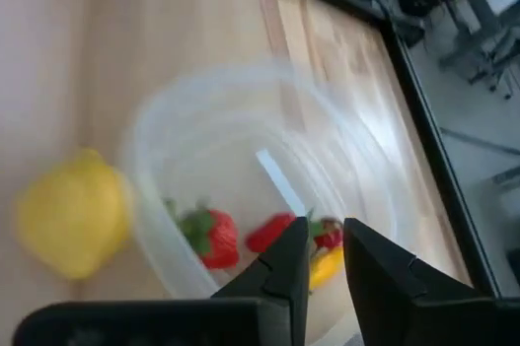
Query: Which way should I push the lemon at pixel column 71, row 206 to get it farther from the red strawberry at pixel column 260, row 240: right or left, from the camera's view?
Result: left
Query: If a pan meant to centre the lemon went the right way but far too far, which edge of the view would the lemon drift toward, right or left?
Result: right
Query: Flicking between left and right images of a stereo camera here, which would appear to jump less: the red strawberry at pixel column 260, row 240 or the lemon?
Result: the red strawberry
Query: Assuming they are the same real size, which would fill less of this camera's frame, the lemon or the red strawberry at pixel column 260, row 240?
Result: the red strawberry
